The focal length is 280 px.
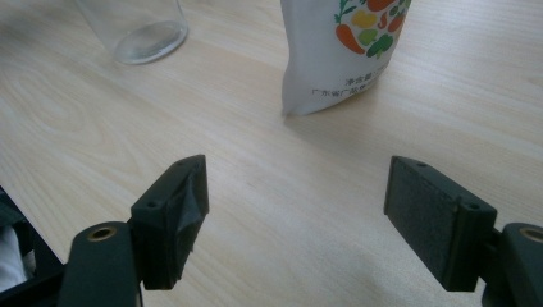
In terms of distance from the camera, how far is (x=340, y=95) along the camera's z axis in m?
0.17

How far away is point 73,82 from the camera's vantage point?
25.8 centimetres

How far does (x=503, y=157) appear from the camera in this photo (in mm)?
141

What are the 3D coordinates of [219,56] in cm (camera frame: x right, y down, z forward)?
(-4.4, -8.3, 24.0)

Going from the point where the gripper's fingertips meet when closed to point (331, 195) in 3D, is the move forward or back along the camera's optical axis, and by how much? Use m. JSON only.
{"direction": "forward", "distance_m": 0.036}

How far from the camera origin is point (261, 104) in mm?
198

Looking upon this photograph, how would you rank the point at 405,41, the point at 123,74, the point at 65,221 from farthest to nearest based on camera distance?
the point at 123,74, the point at 405,41, the point at 65,221

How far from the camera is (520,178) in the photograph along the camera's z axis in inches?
5.27

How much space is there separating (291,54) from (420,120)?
8.6cm

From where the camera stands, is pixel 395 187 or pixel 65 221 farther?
pixel 65 221

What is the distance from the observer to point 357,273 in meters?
0.12

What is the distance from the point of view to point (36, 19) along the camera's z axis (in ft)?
1.16

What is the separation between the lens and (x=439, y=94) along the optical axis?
17.3cm

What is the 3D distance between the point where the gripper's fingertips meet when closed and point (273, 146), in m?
0.06

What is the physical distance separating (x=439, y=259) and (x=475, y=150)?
10.3 cm

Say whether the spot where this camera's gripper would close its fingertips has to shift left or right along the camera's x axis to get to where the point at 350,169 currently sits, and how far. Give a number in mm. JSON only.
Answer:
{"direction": "right", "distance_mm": 35}

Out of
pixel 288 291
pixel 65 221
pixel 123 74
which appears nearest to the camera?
pixel 288 291

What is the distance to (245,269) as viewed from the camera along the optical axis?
0.440ft

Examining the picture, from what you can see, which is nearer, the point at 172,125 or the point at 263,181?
the point at 263,181

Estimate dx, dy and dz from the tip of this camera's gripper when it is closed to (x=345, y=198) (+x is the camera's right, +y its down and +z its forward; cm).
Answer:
(3.0, 1.7, 3.3)

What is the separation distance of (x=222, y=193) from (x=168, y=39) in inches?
6.70

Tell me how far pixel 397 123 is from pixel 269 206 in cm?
9.1

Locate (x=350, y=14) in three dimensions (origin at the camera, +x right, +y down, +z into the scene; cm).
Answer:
(3.6, -6.4, 12.7)

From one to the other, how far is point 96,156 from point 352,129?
177mm

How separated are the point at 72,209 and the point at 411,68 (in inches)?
9.52

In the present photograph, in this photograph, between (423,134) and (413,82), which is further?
(413,82)

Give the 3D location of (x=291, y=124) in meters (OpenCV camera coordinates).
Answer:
(0.013, -0.019, 0.182)
